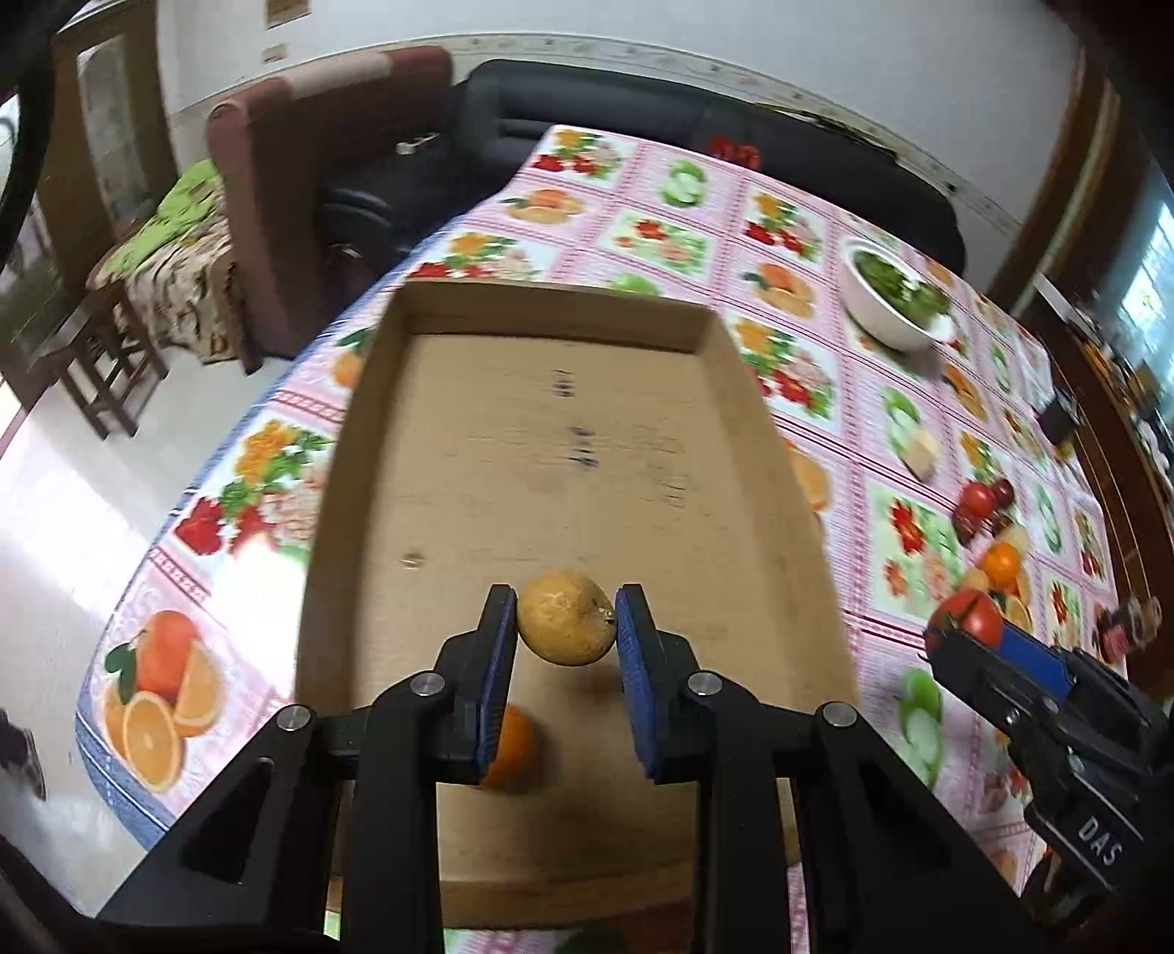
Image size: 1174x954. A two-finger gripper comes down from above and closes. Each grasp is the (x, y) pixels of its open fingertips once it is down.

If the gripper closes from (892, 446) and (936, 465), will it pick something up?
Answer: Yes

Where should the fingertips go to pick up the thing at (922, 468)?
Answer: [[886, 434], [942, 487]]

